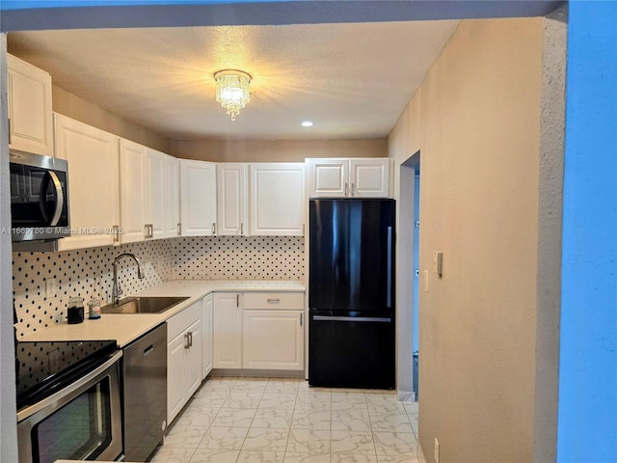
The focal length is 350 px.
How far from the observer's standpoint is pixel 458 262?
4.97 feet

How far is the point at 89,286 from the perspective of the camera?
2.58 m

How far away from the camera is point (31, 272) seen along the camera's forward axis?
204cm

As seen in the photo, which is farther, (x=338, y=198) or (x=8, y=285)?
(x=338, y=198)

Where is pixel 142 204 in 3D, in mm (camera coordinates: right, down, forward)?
(-1308, -216, 2770)

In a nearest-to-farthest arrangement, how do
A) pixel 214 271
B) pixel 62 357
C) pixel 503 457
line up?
pixel 503 457 → pixel 62 357 → pixel 214 271

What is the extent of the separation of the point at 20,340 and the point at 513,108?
100 inches

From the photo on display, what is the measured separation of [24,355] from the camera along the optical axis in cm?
167

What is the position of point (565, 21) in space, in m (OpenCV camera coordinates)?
(0.43, -0.35, 0.59)

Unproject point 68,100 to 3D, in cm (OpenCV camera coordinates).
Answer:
(-162, -88, 238)

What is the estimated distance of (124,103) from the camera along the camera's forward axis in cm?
264

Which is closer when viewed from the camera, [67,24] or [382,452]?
[67,24]

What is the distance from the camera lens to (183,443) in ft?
8.11

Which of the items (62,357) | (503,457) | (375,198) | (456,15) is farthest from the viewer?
(375,198)

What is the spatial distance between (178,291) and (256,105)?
183 cm

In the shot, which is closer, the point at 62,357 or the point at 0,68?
the point at 0,68

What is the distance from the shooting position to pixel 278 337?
3451 millimetres

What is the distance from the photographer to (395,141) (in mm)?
3191

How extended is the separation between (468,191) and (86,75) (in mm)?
2214

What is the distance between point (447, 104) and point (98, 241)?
2.17m

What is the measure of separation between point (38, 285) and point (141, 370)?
80 cm

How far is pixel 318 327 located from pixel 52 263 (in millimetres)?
2120

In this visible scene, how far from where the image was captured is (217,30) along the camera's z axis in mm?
1566
